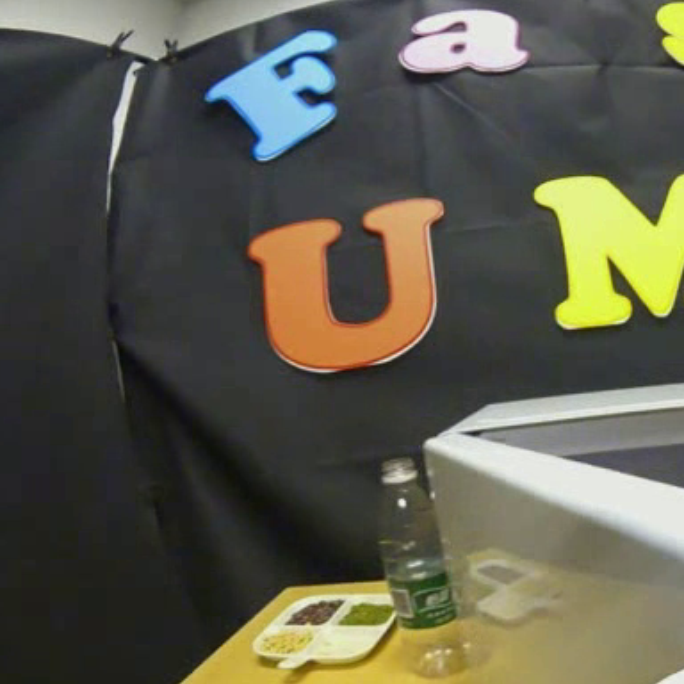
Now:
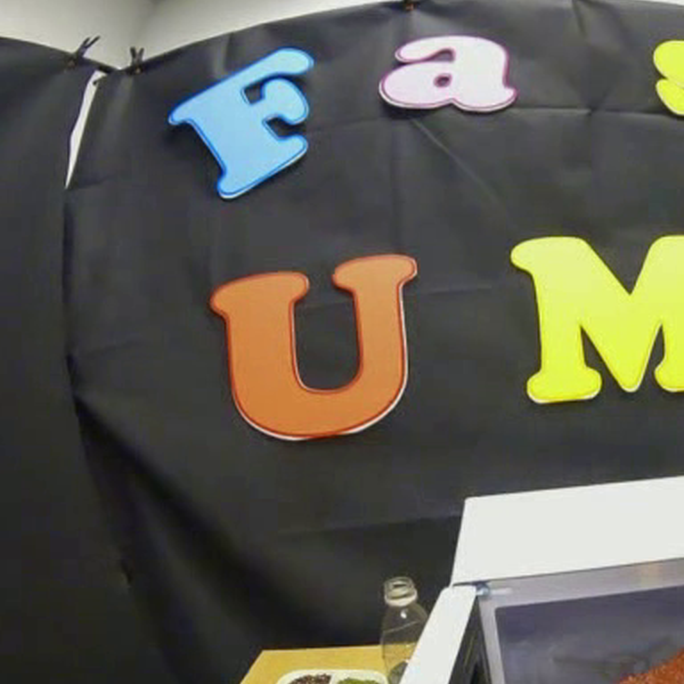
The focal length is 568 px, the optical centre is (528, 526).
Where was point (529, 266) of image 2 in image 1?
[553, 203]
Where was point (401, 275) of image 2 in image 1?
[428, 216]
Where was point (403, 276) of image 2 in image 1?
[430, 217]
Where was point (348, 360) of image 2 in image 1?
[378, 295]
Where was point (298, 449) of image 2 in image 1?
[330, 382]
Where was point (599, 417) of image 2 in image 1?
[631, 342]
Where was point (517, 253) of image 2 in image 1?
[540, 192]
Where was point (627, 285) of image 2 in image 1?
[652, 219]
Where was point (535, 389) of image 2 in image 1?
[563, 316]
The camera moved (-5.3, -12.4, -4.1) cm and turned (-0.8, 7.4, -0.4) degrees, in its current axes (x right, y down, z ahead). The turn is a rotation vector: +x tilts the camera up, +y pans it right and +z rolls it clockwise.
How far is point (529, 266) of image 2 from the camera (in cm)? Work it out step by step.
Match in image 1: (553, 203)
Lens distortion: too large to triangulate
Depth by eye ≈ 76.0 cm
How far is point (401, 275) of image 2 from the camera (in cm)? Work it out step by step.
Match in image 1: (428, 216)
Lens distortion: too large to triangulate
Depth by eye ≈ 73.1 cm
